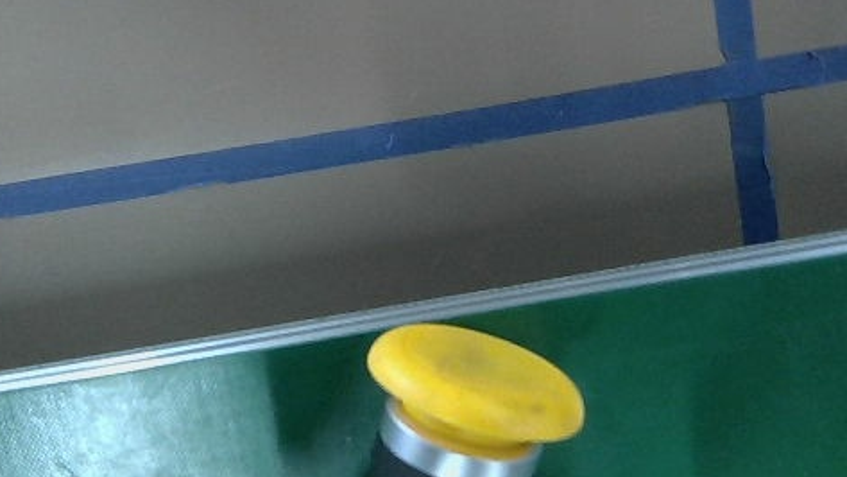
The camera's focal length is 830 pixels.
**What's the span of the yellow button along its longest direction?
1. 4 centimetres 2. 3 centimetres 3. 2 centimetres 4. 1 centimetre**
1

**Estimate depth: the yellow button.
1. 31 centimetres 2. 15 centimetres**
2

